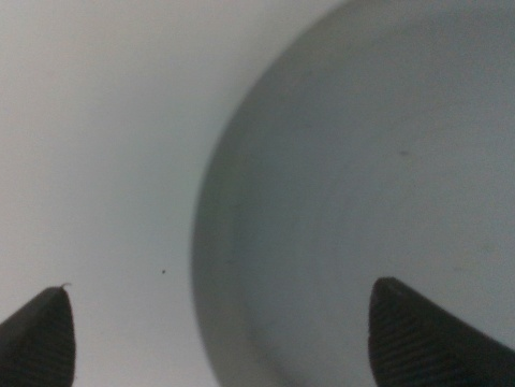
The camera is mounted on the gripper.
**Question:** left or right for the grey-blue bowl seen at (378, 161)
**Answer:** Right

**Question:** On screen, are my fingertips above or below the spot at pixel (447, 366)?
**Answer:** Above

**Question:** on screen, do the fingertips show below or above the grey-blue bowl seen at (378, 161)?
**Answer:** Below

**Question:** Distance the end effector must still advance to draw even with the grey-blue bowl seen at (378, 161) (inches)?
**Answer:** 2.2 in

